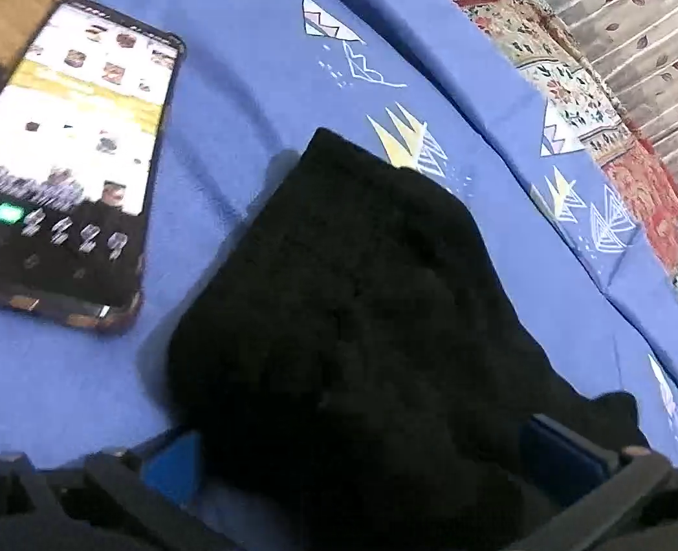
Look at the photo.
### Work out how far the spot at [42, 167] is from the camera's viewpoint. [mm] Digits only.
137

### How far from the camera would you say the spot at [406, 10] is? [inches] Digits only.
19.6

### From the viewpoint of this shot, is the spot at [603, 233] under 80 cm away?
yes

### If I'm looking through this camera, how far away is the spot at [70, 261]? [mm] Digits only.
131

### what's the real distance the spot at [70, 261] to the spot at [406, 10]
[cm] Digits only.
50.1

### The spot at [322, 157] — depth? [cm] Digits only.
20.6

